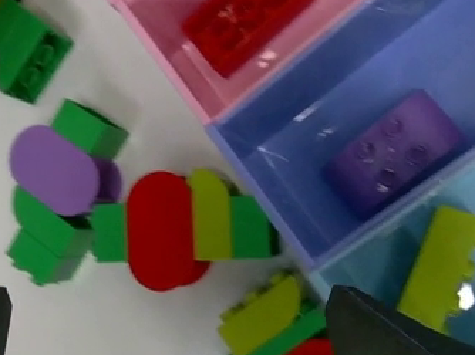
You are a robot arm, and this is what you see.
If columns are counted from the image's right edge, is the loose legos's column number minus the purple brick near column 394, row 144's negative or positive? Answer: positive
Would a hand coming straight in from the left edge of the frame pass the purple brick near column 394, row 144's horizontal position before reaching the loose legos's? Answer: no
